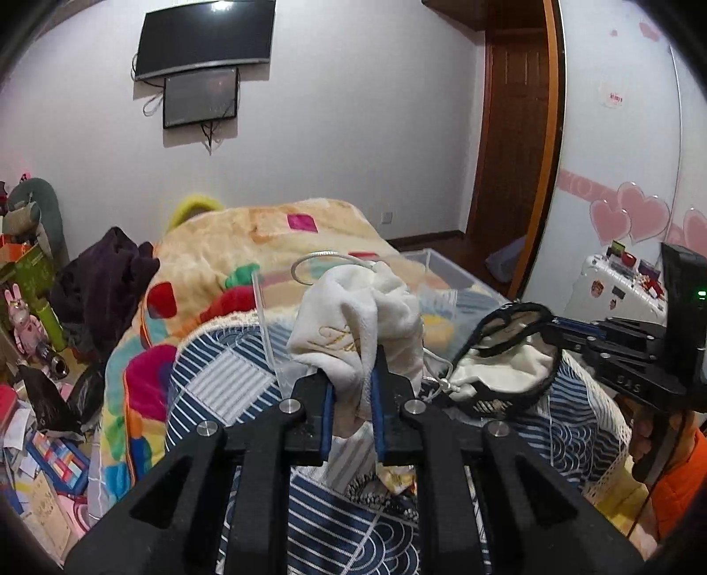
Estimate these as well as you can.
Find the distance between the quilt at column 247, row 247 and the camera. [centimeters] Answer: Maybe 65.2cm.
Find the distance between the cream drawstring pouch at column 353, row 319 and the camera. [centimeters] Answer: Maybe 10.4cm.
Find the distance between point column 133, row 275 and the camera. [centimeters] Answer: Maybe 50.0cm.
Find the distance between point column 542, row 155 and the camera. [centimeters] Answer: Maybe 142.2cm.
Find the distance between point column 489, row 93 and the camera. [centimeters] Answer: Maybe 161.1cm.
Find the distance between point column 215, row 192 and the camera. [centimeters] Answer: Maybe 127.1cm.
